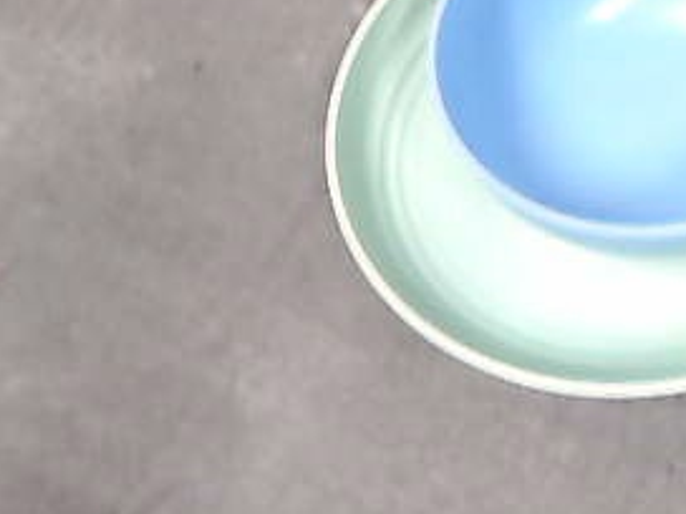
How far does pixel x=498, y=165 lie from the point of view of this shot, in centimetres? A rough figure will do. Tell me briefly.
Seen from the camera, pixel x=498, y=165 lies at a depth of 38 cm.
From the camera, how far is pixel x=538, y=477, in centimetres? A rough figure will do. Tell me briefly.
The range from the camera to pixel x=538, y=477 is 35 cm.
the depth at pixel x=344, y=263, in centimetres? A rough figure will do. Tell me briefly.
Pixel x=344, y=263 lies at roughly 40 cm from the camera.
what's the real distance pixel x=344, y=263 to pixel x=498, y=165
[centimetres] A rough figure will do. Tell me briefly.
In the real scene, pixel x=344, y=263 and pixel x=498, y=165 are separated by 7 cm, point to point.
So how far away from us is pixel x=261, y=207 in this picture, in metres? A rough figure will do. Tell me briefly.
The range from the camera to pixel x=261, y=207 is 0.42 m.
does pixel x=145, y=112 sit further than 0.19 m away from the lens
yep
